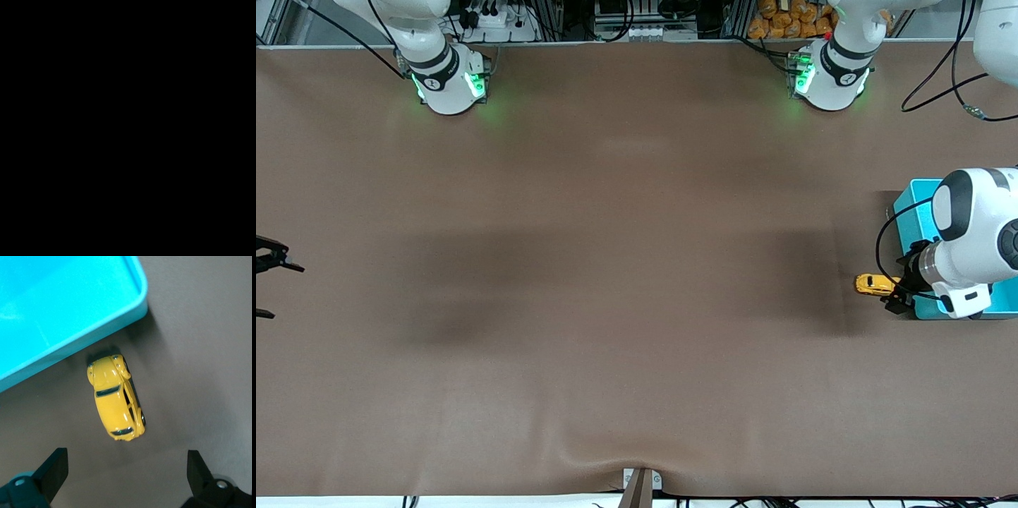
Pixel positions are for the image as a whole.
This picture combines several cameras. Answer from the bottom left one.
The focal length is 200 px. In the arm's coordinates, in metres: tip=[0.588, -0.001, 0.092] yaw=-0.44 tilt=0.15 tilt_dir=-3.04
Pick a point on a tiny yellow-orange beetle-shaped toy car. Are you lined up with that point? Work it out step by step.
Tiny yellow-orange beetle-shaped toy car: pixel (115, 397)
Where the gripper would land: (141, 424)
Offset right in the image ~ -0.026 m
Offset up in the image ~ 0.038 m
Image right, in the arm's axes = (cos(yaw), sin(yaw)) = (cos(-0.44), sin(-0.44)) = (0.905, -0.426)
Image up, in the arm's axes = (-sin(yaw), cos(yaw)) = (0.426, 0.905)
Move = offset right * image right + offset up * image up = -0.026 * (0.905, -0.426) + 0.038 * (0.426, 0.905) = (-0.007, 0.045) m
New position = tip + move = (0.588, -0.001) + (-0.007, 0.045) = (0.581, 0.044) m
Length of the move = sqrt((-0.007)**2 + 0.045**2) = 0.046 m
Lined up (within 0.02 m)? 0.046 >= 0.02, so no
